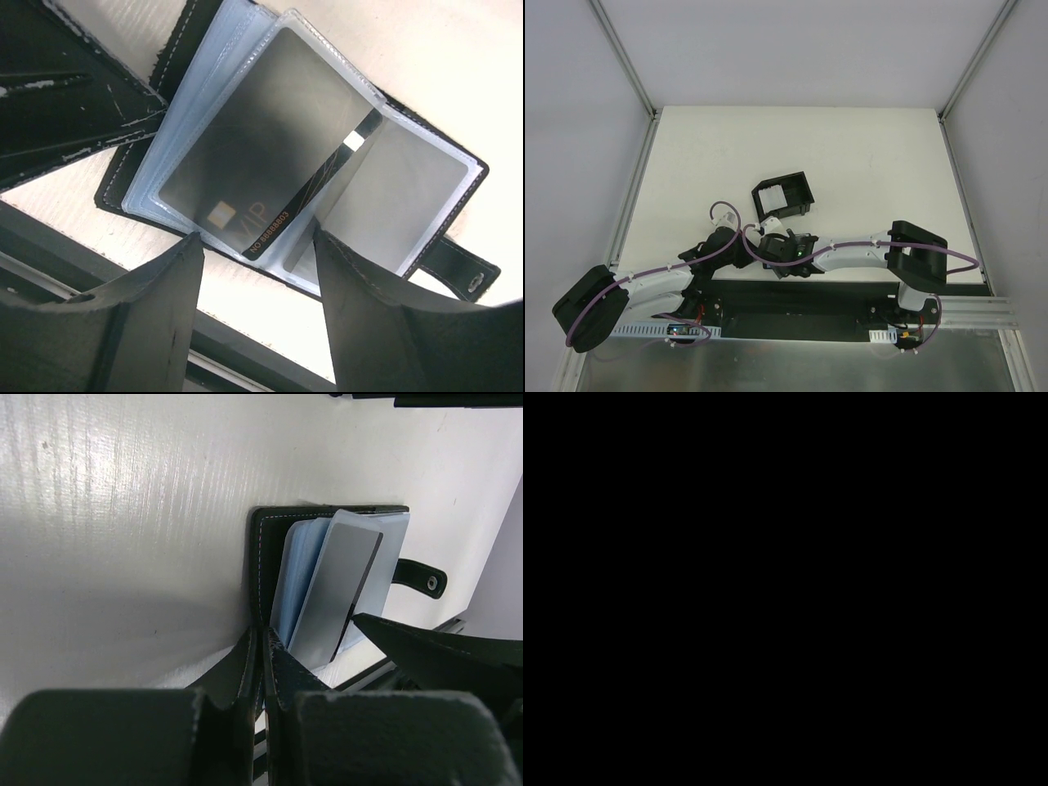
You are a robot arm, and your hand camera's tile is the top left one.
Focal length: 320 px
> The gripper needs to line up with the card holder at pixel (x=409, y=188); what side-to-side move does that take (cm)? A rough figure will do.
7 to the right
> Is the card holder at pixel (x=409, y=188) beyond where the jaws end up after a 1cm advance along their pointing direction? Answer yes or no.
yes
